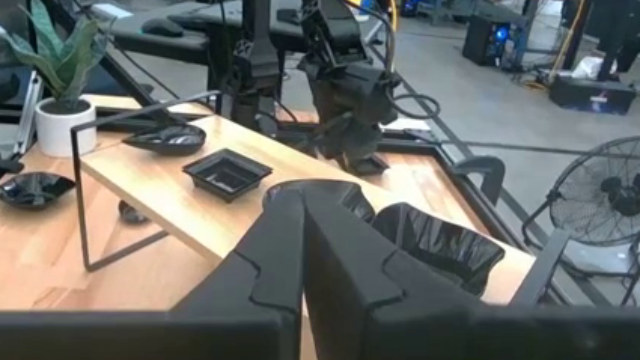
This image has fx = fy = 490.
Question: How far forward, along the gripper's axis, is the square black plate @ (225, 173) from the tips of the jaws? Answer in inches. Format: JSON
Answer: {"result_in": 12.4}

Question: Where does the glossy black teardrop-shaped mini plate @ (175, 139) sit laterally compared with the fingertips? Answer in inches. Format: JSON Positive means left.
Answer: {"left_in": 3.8}

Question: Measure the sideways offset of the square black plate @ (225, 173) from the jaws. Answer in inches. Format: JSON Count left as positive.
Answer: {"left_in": 1.6}

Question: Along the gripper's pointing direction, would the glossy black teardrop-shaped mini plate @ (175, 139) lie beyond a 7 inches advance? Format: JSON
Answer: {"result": true}

